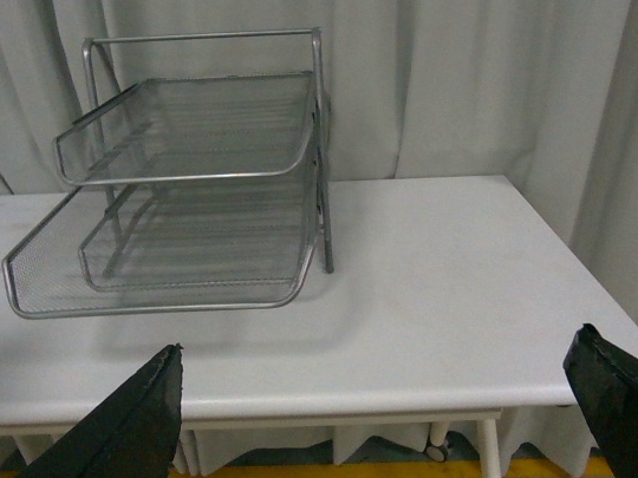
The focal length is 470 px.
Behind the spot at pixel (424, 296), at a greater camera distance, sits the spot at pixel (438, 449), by 61.0 centimetres.
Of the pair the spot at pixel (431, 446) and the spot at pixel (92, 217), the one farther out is the spot at pixel (431, 446).
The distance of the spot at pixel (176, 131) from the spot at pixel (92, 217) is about 18.0 centimetres.
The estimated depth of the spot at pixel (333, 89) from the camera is 70.0 centimetres.
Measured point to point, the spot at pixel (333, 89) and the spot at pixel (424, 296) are 34.8 centimetres apart.
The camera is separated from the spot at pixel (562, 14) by 63.6 centimetres.
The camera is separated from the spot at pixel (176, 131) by 65.5 centimetres.
